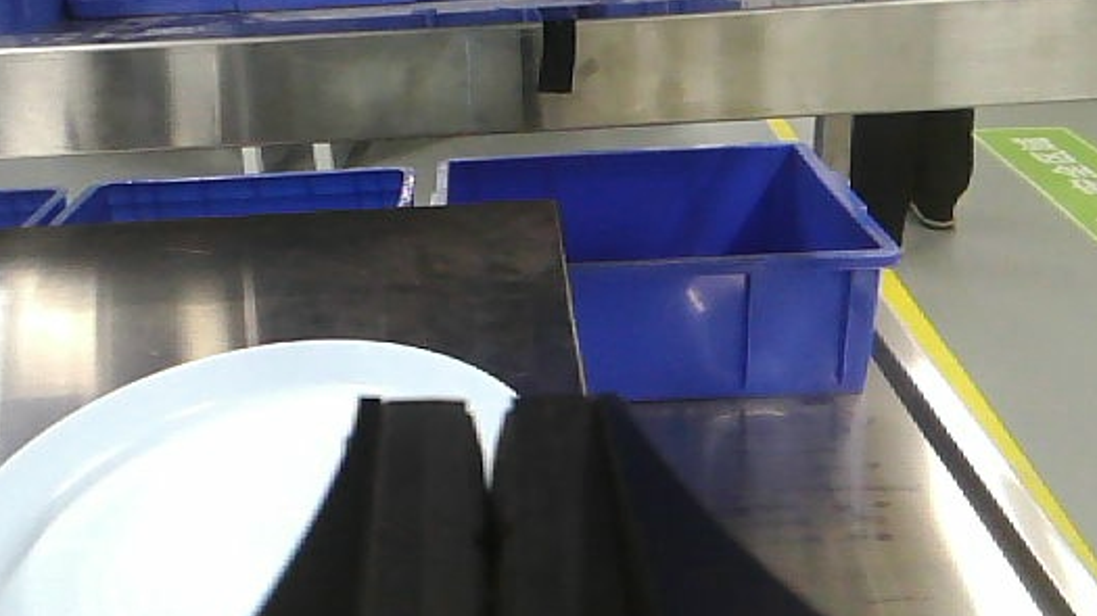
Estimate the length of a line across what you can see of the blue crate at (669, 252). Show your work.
Physical size ≈ 30.1 cm
Opposite edges: (666, 150), (675, 398)
Size in pixels = √((675 - 666)² + (398 - 150)²) = 248 px
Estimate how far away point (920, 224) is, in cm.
209.2
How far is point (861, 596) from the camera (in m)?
0.88
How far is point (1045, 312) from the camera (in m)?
1.75
